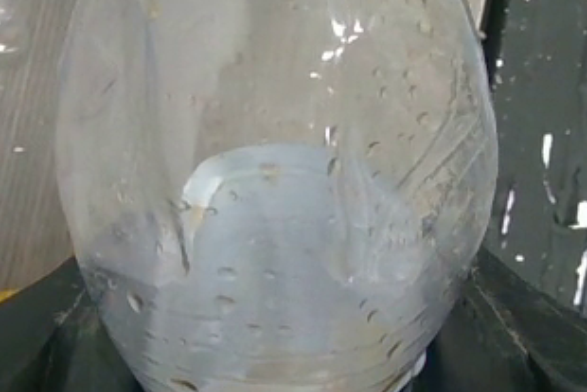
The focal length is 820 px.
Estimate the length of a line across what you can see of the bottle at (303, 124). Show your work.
Actual size ≈ 5.3 cm
Edges: (57, 124), (493, 124)
Apparent size = 493 - 57 = 436 px
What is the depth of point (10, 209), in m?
0.32
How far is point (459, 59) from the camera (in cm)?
9.5
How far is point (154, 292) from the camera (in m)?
0.09
